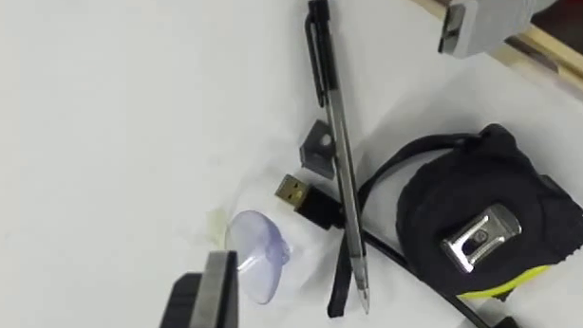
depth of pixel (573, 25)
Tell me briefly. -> In camera coordinates, pixel (573, 25) has a depth of 27.8 cm.
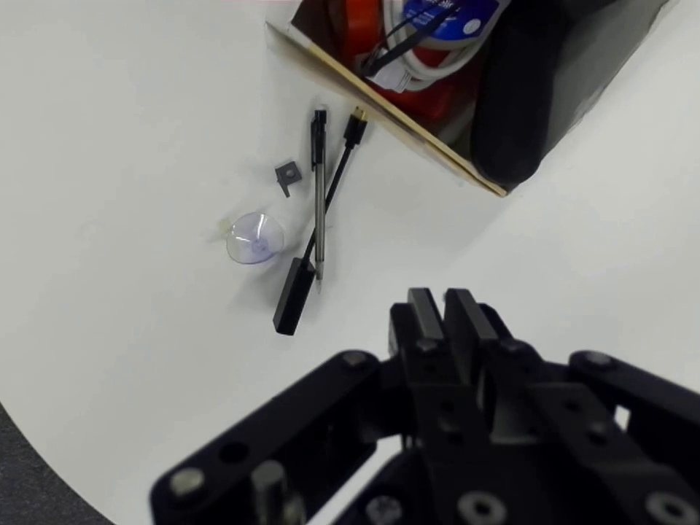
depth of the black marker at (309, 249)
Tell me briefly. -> In camera coordinates, the black marker at (309, 249) has a depth of 41.8 cm.
